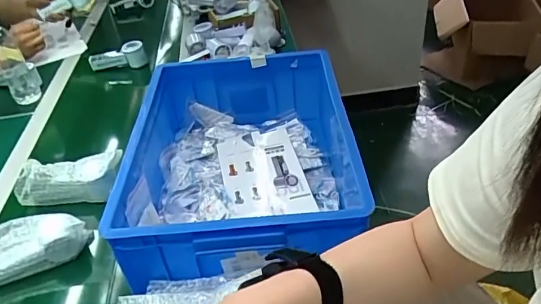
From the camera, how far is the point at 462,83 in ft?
7.483

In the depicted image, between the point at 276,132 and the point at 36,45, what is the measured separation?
0.878 meters

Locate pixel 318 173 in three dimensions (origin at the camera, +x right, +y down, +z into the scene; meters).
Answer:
(0.086, 0.039, 0.821)

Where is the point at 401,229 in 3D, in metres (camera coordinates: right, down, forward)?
(0.114, 0.067, 0.396)

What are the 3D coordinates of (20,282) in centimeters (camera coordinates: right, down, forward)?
(-39.8, 20.8, 74.2)

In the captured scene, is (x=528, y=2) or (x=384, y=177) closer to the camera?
(x=384, y=177)

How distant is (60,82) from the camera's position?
1.280 meters

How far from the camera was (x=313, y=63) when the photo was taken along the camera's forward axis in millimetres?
915

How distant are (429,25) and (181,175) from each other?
1856 mm

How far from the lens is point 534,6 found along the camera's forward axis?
229.5 centimetres

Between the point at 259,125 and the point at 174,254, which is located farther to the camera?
the point at 259,125

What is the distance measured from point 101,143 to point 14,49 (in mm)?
499

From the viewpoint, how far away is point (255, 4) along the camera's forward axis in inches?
53.92

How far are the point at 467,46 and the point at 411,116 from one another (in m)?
0.502

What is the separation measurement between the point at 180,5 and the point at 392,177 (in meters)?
1.189

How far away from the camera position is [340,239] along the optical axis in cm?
59.6

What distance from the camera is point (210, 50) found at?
48.38 inches

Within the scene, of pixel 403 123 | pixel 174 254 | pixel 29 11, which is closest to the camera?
pixel 174 254

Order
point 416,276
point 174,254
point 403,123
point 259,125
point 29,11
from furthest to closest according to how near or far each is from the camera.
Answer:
point 403,123 → point 29,11 → point 259,125 → point 174,254 → point 416,276

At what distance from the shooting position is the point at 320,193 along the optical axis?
30.52 inches

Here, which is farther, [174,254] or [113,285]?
[113,285]

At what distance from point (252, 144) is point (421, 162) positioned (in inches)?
53.06

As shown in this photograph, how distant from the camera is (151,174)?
84.2 cm
